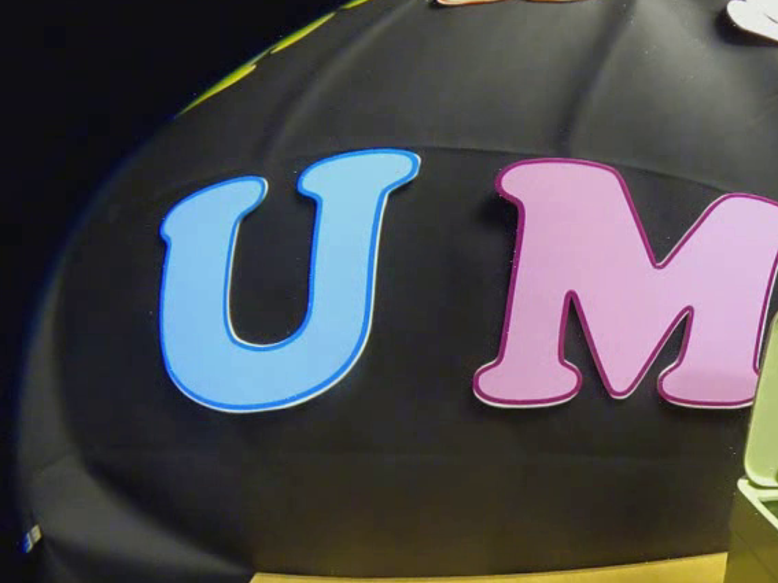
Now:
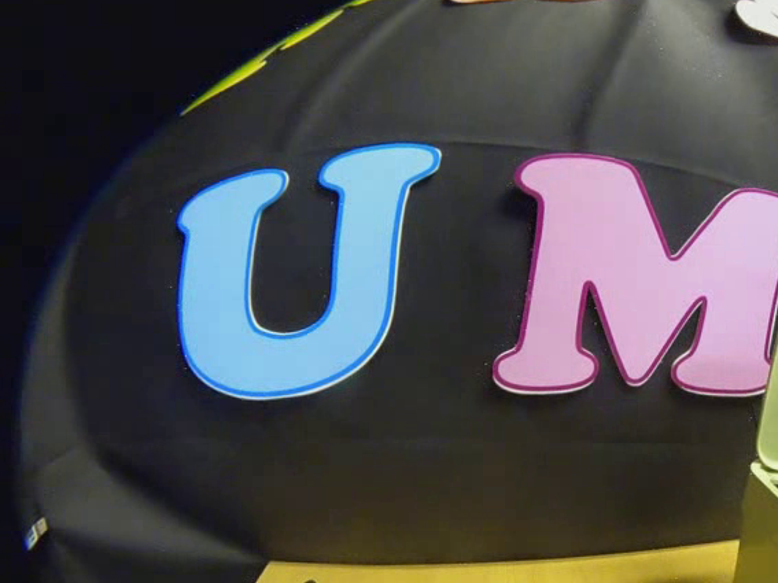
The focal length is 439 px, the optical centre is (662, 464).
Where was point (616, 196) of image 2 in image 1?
[600, 203]
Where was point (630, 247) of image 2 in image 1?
[614, 255]
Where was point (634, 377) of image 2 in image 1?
[619, 390]
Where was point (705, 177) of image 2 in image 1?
[692, 182]
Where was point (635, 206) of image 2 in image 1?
[620, 212]
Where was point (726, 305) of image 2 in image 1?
[713, 314]
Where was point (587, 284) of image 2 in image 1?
[570, 294]
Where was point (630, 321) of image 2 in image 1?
[614, 332]
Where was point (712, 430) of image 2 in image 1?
[699, 443]
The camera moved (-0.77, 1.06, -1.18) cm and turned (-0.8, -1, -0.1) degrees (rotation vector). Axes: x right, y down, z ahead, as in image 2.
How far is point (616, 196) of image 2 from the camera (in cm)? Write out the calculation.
Match in image 1: (600, 203)
Lens distortion: too large to triangulate
Depth ~ 37.3 cm
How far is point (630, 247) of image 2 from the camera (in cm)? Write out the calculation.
Match in image 1: (614, 255)
Lens distortion: too large to triangulate
Depth ~ 40.7 cm
